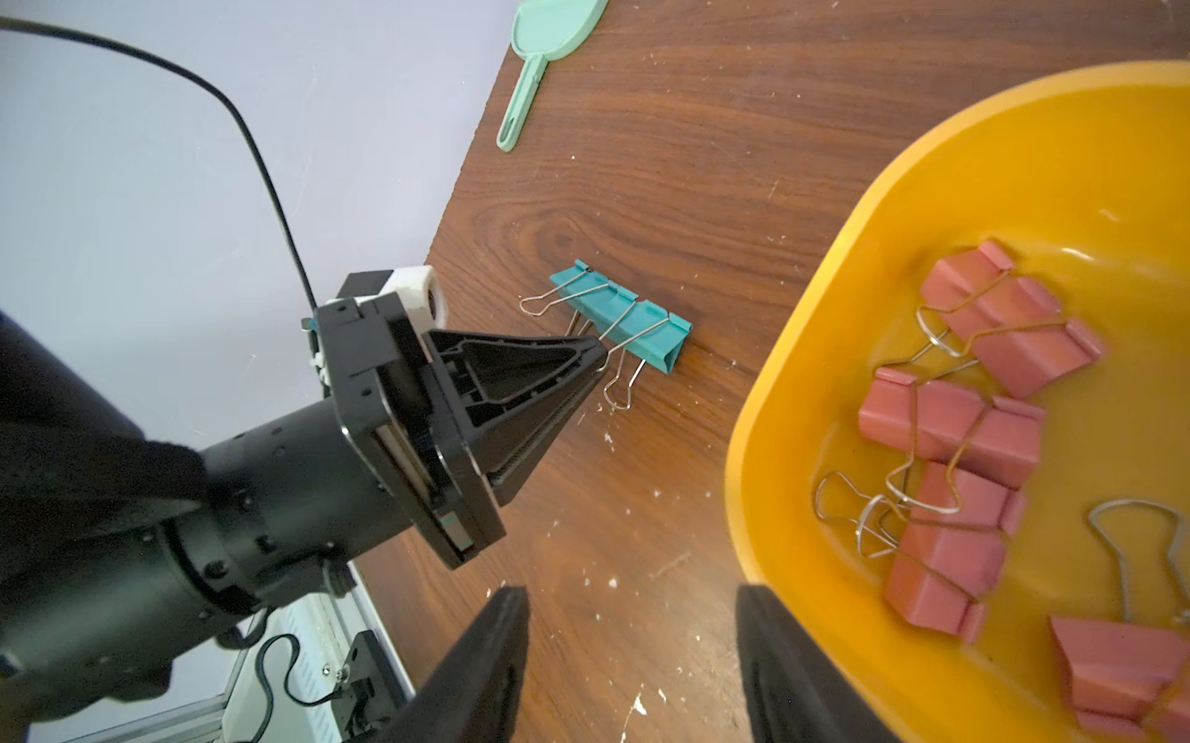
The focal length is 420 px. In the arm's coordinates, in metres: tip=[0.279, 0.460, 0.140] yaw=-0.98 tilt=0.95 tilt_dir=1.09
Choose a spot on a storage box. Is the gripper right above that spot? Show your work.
Storage box: at (805, 360)
Going straight down, the gripper lands at: (760, 570)
Gap right in the image ≈ 0.038 m
Gap up in the image ≈ 0.070 m
Image right, in the arm's axes = (cos(yaw), sin(yaw)) = (cos(-0.98), sin(-0.98)) = (0.557, -0.830)
Image up, in the arm's axes = (-sin(yaw), cos(yaw)) = (0.830, 0.557)
Move = gap right × image right + gap up × image up = 0.038 × (0.557, -0.830) + 0.070 × (0.830, 0.557) = (0.079, 0.007) m
New position = tip + move = (0.279, 0.460) + (0.079, 0.007) = (0.358, 0.467) m
Distance to move = √(0.079² + 0.007²) = 0.079 m
Lined up (within 0.02 m)? 0.079 ≥ 0.02, so no
